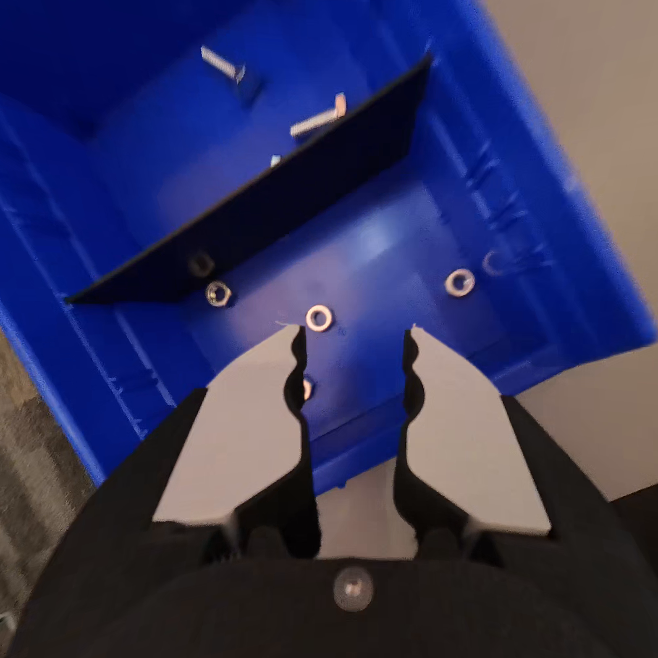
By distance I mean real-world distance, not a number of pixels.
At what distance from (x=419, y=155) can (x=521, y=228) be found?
0.085 meters

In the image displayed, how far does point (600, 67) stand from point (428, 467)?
264mm

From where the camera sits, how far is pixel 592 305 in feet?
0.405

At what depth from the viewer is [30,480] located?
47.41 inches

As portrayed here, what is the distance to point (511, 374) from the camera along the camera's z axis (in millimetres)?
161

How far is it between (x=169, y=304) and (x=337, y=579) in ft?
0.741

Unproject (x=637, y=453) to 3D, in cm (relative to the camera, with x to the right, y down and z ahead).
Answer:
(19.7, 8.0, 19.4)

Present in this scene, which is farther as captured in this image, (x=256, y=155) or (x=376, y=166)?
(x=256, y=155)

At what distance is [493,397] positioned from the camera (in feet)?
0.286

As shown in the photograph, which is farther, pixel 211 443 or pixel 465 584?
pixel 211 443

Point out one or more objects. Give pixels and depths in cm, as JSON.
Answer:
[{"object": "black divider", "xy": [259, 210], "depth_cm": 18.2}, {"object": "hex nut", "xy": [218, 293], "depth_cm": 24.2}, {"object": "blue bin", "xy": [521, 135], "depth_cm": 11.9}]

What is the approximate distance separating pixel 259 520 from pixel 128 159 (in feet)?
0.884

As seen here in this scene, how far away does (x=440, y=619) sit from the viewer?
0.042m

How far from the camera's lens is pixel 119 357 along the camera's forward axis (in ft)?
0.600

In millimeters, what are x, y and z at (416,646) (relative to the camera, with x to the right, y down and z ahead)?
(11, 41, 40)

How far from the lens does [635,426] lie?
194mm

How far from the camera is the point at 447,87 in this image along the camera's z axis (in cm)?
14.6

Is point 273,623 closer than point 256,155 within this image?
Yes
